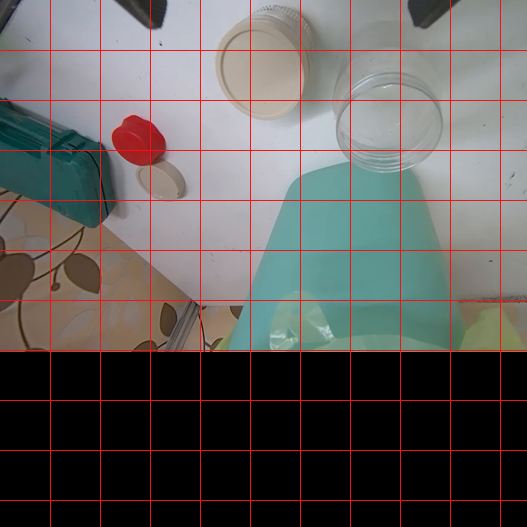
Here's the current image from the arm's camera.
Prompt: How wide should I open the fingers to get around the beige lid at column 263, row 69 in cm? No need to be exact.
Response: My estimate is 8 centimeters.

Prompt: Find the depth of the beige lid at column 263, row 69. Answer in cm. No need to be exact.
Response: Roughly 21 centimeters from the viewpoint.

